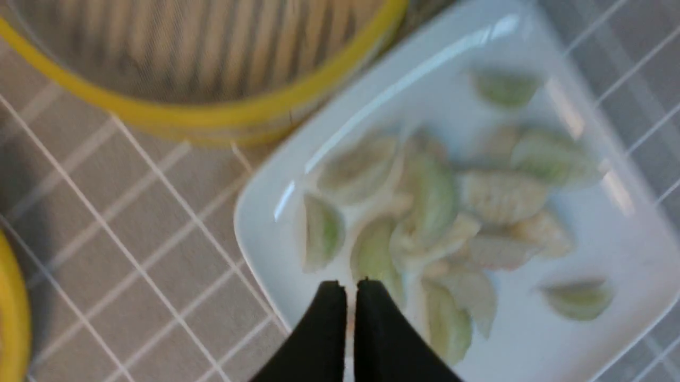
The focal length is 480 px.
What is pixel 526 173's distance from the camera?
0.307 meters

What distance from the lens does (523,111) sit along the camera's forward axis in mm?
315

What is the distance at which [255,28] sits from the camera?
0.294 m

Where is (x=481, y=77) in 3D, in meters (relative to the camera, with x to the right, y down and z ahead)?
(0.090, -0.078, 0.312)

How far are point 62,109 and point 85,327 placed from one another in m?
0.142

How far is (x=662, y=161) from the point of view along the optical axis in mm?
324

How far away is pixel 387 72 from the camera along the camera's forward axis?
30.4cm

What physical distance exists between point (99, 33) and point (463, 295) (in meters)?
0.274

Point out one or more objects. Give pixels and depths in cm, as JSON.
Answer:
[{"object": "dumplings", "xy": [500, 196], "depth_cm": 30.0}]

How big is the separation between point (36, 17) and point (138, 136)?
0.277 ft

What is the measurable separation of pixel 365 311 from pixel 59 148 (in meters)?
0.287

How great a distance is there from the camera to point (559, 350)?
32.1 centimetres

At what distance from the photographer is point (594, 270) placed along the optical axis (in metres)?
0.321

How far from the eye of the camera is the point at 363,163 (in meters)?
0.304

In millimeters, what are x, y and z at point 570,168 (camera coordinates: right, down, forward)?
(145, -18, 308)
